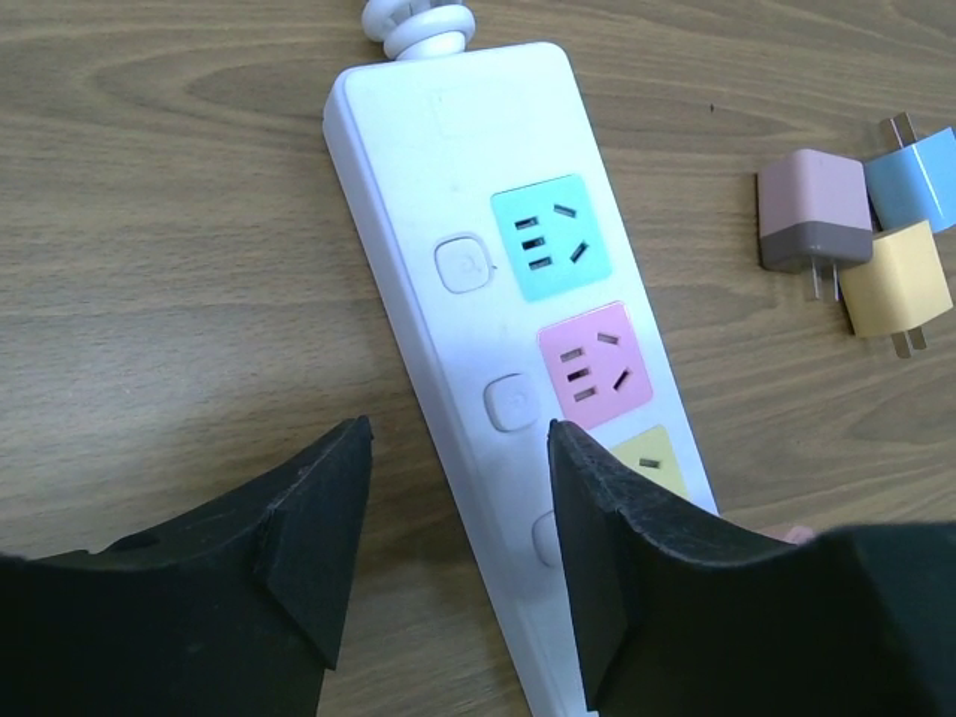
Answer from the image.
### Viewed from the camera, which direction does the power strip move if it trades places with the blue plug: left or right?
Right.

### Which has fewer pixel columns between it and the image's left edge: the blue plug or the power strip?
The power strip.

### Which of the blue plug or the power strip could the wrist camera touch with a shorter straight move?
The power strip.

